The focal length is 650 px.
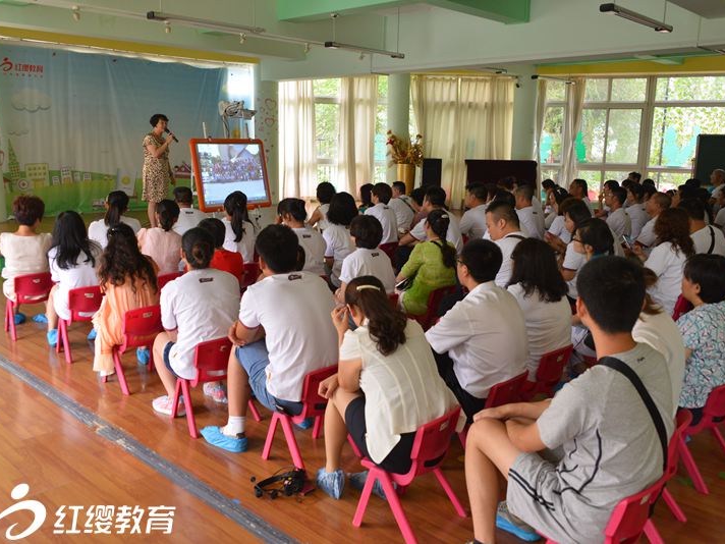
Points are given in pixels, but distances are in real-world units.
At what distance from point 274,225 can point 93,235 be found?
2.61 m

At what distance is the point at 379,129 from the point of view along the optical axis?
14.7 metres

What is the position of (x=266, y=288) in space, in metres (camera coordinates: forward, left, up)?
(2.89, 0.43, -0.07)

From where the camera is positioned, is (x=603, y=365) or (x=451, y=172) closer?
(x=603, y=365)

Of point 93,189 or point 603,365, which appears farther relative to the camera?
point 93,189

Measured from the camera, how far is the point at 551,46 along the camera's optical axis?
7637 mm

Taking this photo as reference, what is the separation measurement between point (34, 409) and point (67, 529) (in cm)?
128

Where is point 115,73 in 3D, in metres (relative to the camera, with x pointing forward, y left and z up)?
(11.46, 4.31, 3.46)

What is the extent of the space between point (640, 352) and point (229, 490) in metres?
1.90

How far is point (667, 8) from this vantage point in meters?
6.77

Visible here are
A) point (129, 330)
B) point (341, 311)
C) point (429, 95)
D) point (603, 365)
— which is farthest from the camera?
point (429, 95)

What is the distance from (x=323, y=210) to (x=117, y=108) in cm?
705

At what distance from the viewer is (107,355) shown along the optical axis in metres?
3.93

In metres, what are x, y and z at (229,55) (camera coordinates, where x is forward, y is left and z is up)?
(11.65, 2.37, 3.86)

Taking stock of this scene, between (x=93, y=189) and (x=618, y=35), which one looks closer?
(x=618, y=35)

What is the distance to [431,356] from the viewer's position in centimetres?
245

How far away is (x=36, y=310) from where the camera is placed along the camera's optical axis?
5622mm

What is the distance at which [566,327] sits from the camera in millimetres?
3198

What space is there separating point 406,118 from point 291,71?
251 centimetres

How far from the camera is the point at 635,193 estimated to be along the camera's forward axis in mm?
7365

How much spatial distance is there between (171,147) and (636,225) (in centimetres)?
867

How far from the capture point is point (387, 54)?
28.6ft

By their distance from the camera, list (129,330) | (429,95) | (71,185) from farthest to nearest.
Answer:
1. (429,95)
2. (71,185)
3. (129,330)
